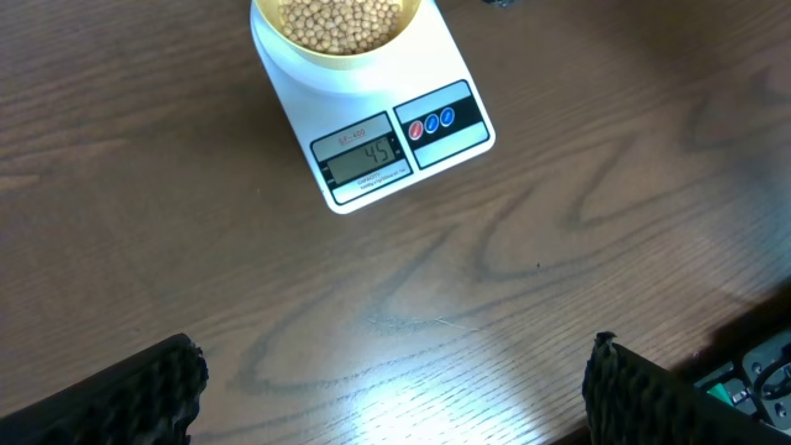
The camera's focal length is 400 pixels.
Q1. Right or left: which way to slide the gripper toward the display?
A1. left

Q2. Lateral offset, tool tip to the bowl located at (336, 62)? Use centimeters. Roughly is fine. Just the number. Positive means left.
A2. 4

Q3. Give the along-axis distance from the fingertip plane to the scale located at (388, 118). Use centimeters. Roughly is fine. Just the number.
A3. 26

Q4. Distance from the jaw tips to the bowl along the approach axis? Use centimeters. Roughly is fine. Just the number.
A4. 22

Q5. How far past the fingertips, in the pointing direction, is the display? Use centimeters. Roughly is fine. Just the number.
A5. 24

Q6. How much up or down, in gripper terms, separates the jaws' aim from the bowl? Use centimeters. Roughly is fine. Just the number. Positive means up.
A6. 5

